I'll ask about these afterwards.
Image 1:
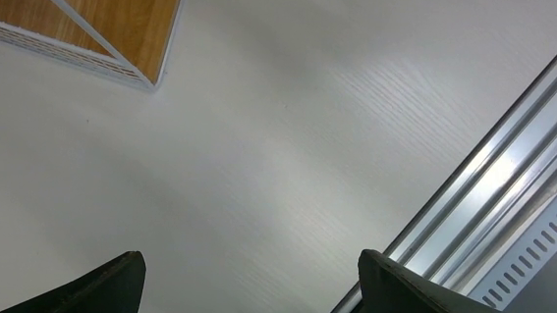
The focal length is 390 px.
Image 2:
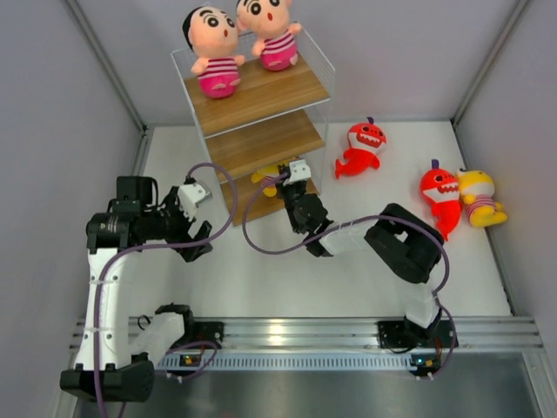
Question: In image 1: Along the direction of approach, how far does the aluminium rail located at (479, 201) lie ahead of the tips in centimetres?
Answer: 17.0 centimeters

